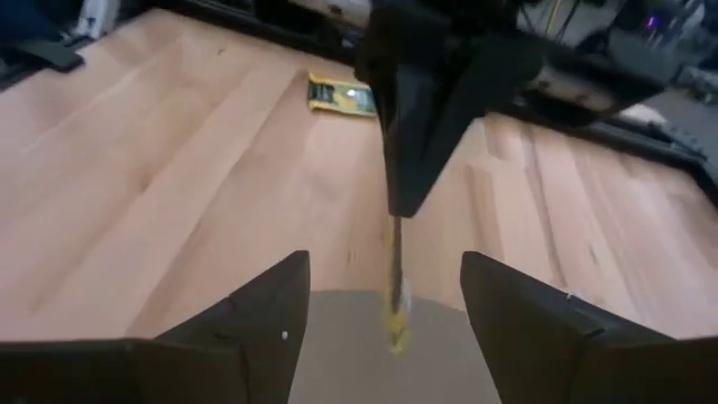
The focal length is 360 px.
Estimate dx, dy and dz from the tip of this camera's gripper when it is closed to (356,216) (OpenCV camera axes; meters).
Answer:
(-0.011, -0.009, 0.181)

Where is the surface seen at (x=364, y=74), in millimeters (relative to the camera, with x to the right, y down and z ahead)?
(4, -64, 180)

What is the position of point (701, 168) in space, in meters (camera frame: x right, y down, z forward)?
(0.452, -0.046, 0.472)

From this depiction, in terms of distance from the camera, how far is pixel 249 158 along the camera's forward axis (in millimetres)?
307

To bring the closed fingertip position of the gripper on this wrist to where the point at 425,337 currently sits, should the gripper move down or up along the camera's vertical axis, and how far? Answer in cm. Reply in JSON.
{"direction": "down", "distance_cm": 6.7}

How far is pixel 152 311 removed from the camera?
0.204m

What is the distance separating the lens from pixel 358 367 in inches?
8.24

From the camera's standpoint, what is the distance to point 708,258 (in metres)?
0.363

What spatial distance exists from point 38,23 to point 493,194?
46.4cm

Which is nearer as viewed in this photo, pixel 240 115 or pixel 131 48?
pixel 240 115

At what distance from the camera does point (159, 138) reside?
29.8cm

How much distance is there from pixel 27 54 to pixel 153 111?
124 millimetres

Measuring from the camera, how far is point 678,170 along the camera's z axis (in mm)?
483

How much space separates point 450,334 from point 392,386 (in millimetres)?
55

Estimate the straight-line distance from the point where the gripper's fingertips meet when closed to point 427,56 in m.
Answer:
0.086

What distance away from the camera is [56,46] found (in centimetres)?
33.6

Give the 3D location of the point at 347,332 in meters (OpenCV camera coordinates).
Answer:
(-0.006, 0.078, 0.222)

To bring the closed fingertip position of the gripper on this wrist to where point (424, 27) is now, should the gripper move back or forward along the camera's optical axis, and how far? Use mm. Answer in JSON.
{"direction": "forward", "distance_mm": 29}

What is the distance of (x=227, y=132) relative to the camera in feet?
1.057

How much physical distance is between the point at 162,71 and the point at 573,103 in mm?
364

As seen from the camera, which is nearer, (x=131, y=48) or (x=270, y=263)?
(x=270, y=263)

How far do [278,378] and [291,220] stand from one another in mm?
201

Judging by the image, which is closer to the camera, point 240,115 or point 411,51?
point 411,51

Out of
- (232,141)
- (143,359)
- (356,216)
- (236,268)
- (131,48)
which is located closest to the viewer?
(143,359)

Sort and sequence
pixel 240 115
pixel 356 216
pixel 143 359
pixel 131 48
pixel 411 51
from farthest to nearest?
1. pixel 131 48
2. pixel 240 115
3. pixel 356 216
4. pixel 411 51
5. pixel 143 359

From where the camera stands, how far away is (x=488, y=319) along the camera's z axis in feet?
0.295

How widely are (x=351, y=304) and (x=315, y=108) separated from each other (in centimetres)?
22.4
